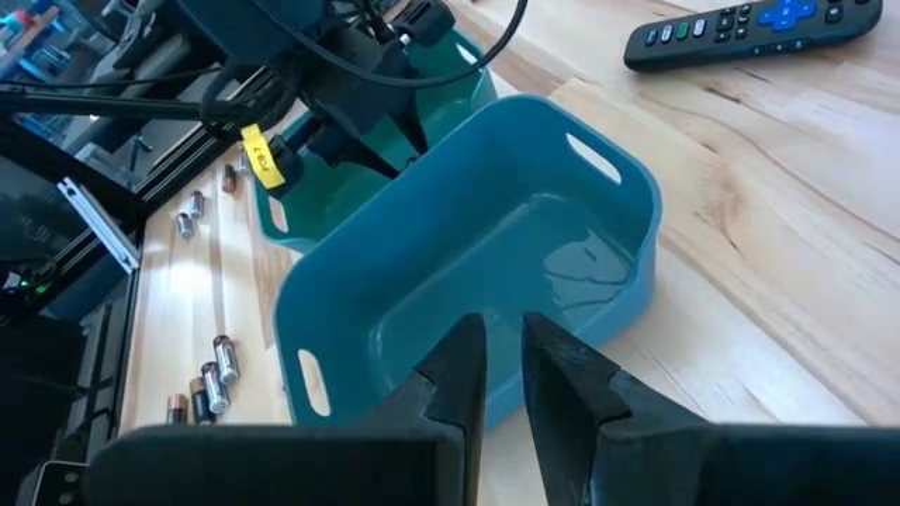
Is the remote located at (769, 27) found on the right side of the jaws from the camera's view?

yes

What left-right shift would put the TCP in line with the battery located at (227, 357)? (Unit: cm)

About 21.2 centimetres left, I think.

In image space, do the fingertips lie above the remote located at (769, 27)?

No.

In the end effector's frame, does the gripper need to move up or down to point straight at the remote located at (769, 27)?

It's up.

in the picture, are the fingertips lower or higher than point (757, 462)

In the picture, the fingertips appear higher than point (757, 462).

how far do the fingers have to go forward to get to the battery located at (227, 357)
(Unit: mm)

244 millimetres in the pointing direction.

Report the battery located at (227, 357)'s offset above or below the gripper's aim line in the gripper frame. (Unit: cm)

You'd move 16.5 centimetres down.

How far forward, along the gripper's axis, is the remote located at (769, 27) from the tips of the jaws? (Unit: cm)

21.7 centimetres ahead.

